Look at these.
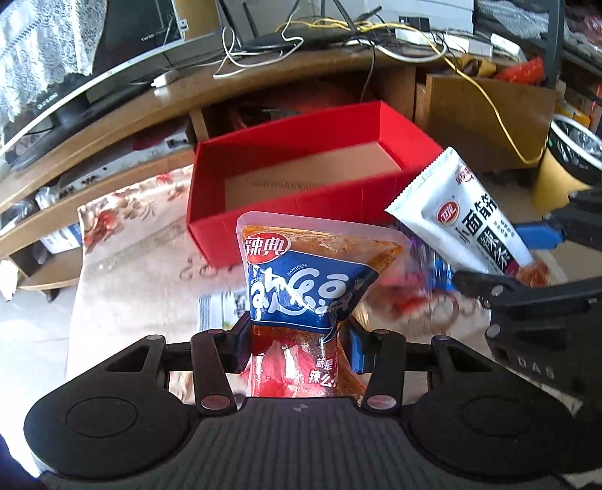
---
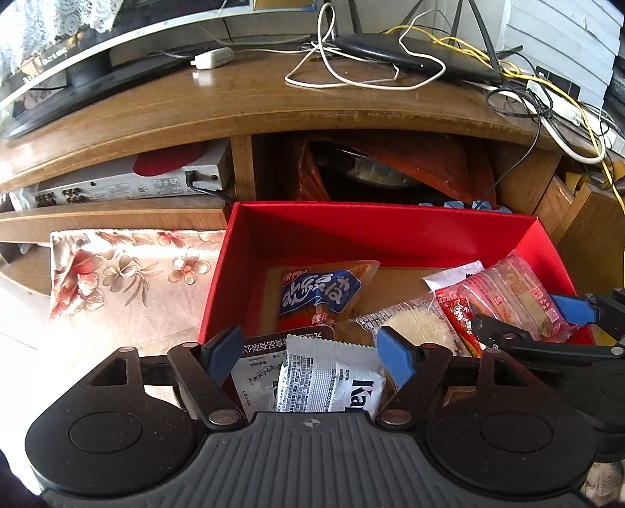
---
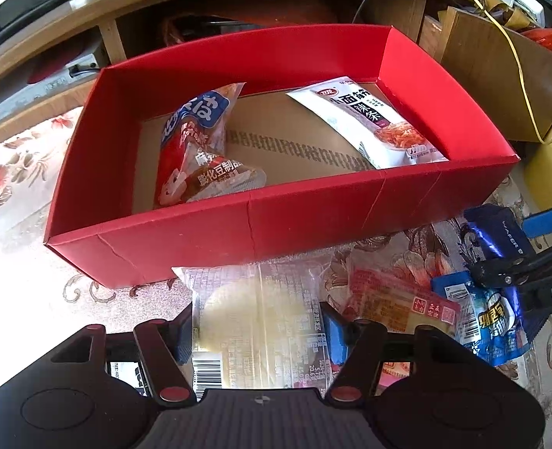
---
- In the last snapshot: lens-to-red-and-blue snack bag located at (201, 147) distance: 7.0 inches
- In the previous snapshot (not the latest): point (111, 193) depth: 10.9 inches
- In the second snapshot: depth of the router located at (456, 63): 11.0 inches
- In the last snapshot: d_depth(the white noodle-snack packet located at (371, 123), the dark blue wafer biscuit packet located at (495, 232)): 2.2 inches
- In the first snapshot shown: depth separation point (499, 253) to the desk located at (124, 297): 5.5 inches
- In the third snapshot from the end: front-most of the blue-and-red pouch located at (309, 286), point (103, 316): The blue-and-red pouch located at (309, 286)
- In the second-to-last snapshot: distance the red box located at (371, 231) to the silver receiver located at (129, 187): 10.3 inches
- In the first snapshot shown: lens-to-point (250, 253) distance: 5.3 inches
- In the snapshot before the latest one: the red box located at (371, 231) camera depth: 9.4 inches
